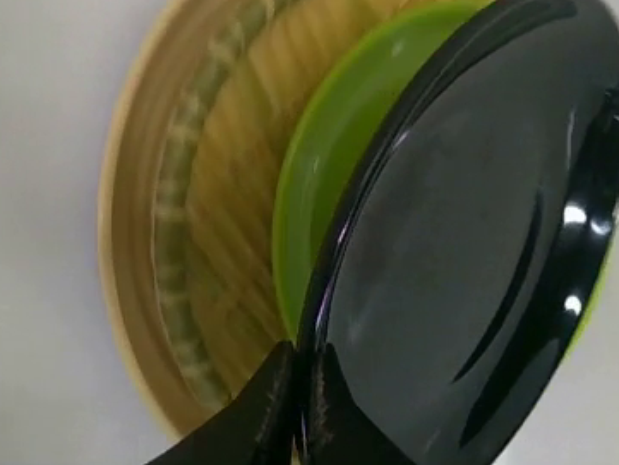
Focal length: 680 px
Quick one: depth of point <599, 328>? 13.3 inches
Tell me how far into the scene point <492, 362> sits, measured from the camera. 8.2 inches
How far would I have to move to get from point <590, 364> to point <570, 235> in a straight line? 6.1 inches
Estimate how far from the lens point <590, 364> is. 13.3 inches
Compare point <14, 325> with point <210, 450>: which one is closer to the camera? Point <210, 450>
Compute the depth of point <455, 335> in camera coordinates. 7.5 inches
